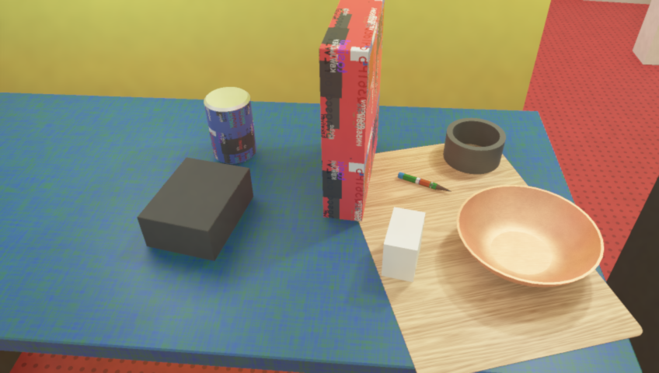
From the camera's viewpoint, the farther of the block @ 402,244 and the pencil @ 421,182 is the pencil.
From the camera's viewpoint, the farther of the can @ 231,124 and the spot at 355,92 is the can @ 231,124.
From the camera's viewpoint, the farther of the spot at 90,2 and the spot at 175,262 is the spot at 90,2.
From the camera's viewpoint, the farther of the spot at 314,95 and the spot at 152,186 is the spot at 314,95.
The 3D distance between the pencil @ 421,182 and the can @ 231,124 comes to 315 millimeters.
The bowl @ 529,235 has a depth from the camera of 750 millimeters.
From where the picture was taken, the spot at 497,204 is about 769 millimeters away.
The z-distance from the camera to the spot at 216,135 is 859 millimeters.
